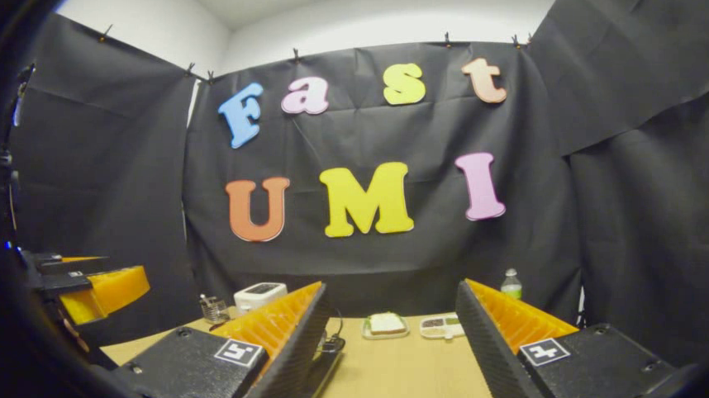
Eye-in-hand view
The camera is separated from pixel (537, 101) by 97.0cm.
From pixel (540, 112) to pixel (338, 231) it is 111.8cm.
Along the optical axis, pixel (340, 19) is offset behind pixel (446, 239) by 80.8cm.
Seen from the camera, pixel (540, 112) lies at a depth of 95.8cm.
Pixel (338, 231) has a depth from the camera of 108.2cm.
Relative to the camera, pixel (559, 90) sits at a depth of 85.0cm.
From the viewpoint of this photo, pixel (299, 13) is 196.0cm away.
